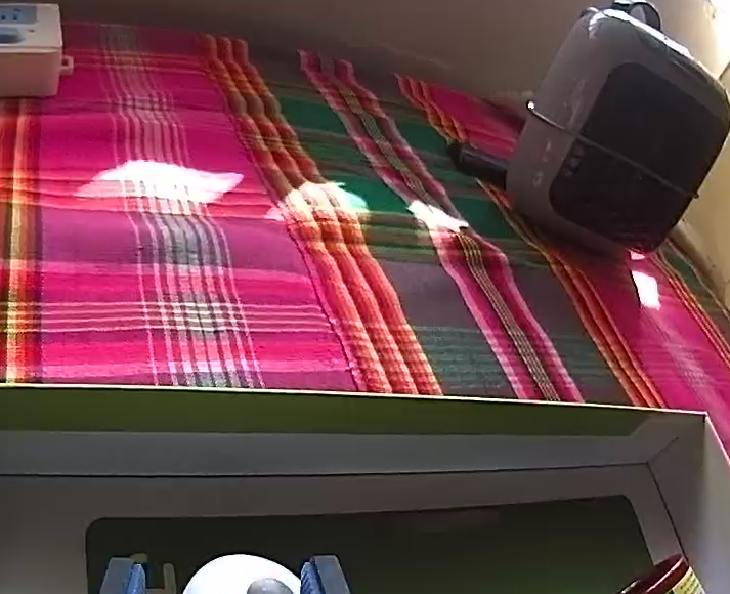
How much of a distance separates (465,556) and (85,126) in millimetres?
227

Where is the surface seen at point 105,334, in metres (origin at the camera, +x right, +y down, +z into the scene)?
(-0.074, 0.010, 0.171)

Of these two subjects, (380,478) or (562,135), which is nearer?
(380,478)

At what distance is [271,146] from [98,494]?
0.204m

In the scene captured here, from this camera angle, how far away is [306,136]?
0.319 m

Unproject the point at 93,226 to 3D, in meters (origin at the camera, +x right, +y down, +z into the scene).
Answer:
(-0.089, -0.026, 0.198)

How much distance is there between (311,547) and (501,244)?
0.679 ft

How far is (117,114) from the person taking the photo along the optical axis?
26.9 centimetres

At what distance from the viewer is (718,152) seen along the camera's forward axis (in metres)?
0.324

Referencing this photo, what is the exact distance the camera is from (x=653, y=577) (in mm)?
160

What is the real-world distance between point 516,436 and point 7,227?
6.82 inches

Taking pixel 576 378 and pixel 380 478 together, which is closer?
pixel 380 478

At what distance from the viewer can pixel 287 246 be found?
23.8cm

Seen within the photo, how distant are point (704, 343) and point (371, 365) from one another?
267 mm

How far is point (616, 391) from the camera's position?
0.269 meters

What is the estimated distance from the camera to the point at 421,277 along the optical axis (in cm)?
26.1

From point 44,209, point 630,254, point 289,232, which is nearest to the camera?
point 44,209

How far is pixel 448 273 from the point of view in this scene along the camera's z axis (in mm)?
273

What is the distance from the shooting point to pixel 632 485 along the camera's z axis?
22.1 cm

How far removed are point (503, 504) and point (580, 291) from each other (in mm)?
163

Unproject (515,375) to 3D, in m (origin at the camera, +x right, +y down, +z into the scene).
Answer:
(0.060, 0.029, 0.242)

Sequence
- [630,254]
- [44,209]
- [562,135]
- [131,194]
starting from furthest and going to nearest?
[630,254] → [562,135] → [131,194] → [44,209]

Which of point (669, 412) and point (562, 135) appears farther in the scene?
point (562, 135)
